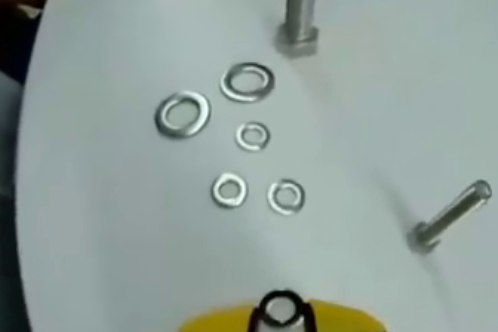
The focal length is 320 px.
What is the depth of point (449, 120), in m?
0.192
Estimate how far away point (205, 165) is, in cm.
17.6
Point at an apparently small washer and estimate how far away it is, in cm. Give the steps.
Position in the image: (285, 186)
Edges: (267, 197), (304, 197)
Span in pixels = 304 - 267 = 37 px
True span ≈ 2.0 cm
Distance from the camera = focal length · true span / span in pixels = 320 · 2.0 / 37 = 17.3 cm
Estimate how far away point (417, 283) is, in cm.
14.1
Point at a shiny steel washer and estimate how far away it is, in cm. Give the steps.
Position in the image: (243, 70)
Edges: (220, 83), (273, 83)
Span in pixels = 273 - 220 = 53 px
True span ≈ 3.6 cm
Distance from the camera = focal length · true span / span in pixels = 320 · 3.6 / 53 = 21.7 cm
